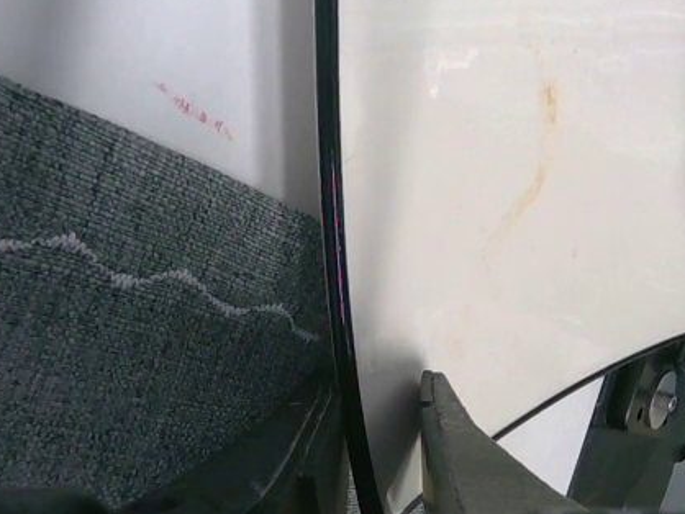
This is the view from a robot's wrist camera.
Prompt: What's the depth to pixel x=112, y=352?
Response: It's roughly 11.2 cm from the lens.

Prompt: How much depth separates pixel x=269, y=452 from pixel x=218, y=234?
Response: About 3.0 cm.

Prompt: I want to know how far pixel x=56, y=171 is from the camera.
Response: About 10.2 cm.

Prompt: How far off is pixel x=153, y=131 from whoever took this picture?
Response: 11.2 cm or so.

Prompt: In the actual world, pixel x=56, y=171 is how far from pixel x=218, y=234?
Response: I'd say 3.0 cm.

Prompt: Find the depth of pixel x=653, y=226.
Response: 24.3 cm or so.

